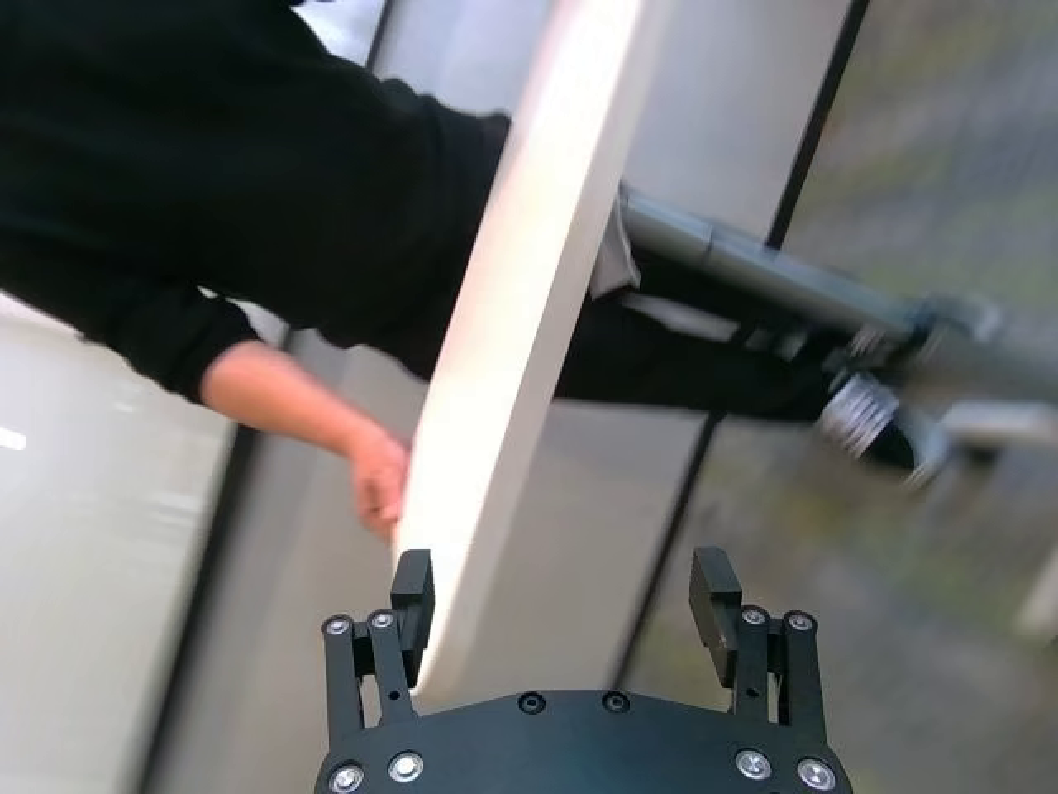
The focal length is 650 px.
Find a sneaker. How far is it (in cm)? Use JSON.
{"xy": [865, 420], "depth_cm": 99.4}
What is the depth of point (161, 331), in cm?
65.9
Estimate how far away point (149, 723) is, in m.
1.317
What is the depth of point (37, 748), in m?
1.265
